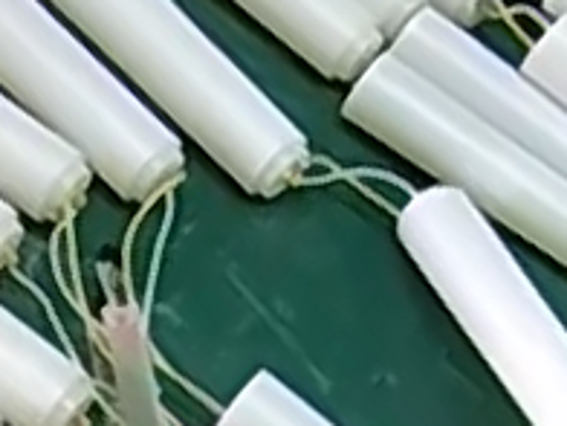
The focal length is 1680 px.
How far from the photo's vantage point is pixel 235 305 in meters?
0.355

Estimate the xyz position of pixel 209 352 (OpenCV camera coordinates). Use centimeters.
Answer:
(-1.5, 2.9, 34.9)

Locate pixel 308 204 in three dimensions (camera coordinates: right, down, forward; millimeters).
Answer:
(5, -2, 368)

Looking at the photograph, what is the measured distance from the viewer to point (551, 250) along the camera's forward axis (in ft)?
1.189

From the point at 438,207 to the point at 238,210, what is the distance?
0.042 meters

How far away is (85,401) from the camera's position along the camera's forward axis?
322 millimetres

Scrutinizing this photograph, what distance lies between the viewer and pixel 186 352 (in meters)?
0.348

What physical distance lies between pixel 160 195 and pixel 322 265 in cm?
3.9

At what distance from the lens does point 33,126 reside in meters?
0.348

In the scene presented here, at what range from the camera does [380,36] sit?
1.254 feet

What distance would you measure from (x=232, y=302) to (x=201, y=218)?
0.066ft

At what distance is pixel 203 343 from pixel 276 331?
1.6 cm

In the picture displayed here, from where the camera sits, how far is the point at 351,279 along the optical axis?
1.192ft

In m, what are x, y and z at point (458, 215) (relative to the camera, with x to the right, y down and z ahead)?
(0.036, 0.001, 0.359)

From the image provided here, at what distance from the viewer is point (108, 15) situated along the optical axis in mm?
368

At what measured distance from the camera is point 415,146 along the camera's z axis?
36.6 centimetres
